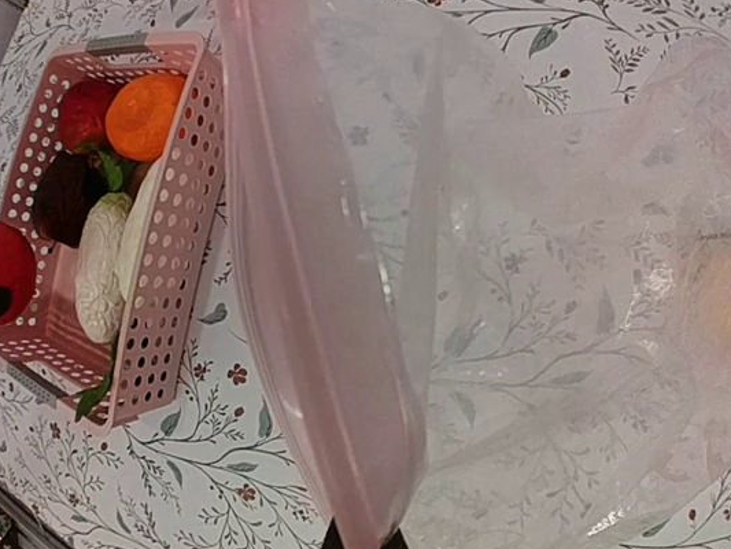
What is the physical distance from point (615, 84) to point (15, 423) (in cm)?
68.4

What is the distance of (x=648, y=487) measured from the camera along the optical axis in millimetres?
250

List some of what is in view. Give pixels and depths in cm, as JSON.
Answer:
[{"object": "zip-top bag", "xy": [534, 295], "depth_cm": 28.2}]

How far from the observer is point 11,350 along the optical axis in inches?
13.45

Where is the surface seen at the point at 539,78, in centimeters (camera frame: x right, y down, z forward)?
(12.4, -13.9, 29.7)

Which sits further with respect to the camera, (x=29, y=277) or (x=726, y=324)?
(x=29, y=277)

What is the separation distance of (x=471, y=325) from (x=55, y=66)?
43.1cm

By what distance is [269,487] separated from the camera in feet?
1.078

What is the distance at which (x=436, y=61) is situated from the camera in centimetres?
32.0

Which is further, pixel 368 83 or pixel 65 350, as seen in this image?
pixel 65 350

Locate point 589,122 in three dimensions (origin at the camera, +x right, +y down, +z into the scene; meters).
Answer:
(0.152, -0.103, 0.283)

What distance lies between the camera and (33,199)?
0.349 metres

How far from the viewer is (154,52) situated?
1.016 ft

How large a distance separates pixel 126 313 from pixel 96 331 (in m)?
0.094

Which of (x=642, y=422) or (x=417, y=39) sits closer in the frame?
(x=642, y=422)

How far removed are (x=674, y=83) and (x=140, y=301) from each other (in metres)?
0.402

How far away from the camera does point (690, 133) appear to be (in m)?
0.253

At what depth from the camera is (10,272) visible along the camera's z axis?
0.869 feet
